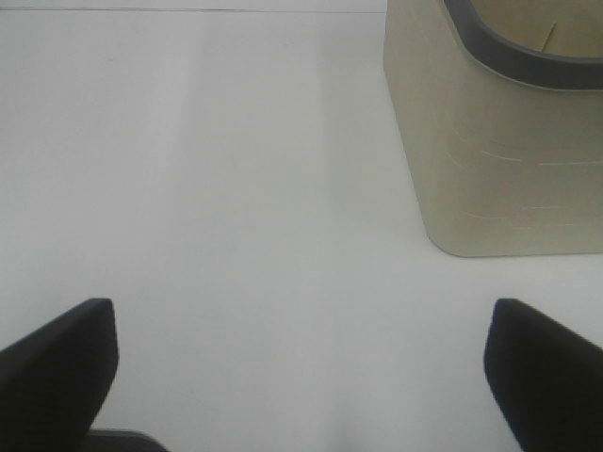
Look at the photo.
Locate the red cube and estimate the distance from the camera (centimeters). I can't see the red cube here.
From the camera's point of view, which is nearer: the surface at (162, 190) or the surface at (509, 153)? The surface at (509, 153) sits closer.
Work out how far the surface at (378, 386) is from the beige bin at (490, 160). Around 17.9 cm.
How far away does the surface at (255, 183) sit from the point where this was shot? Its depth is about 47.8 cm.
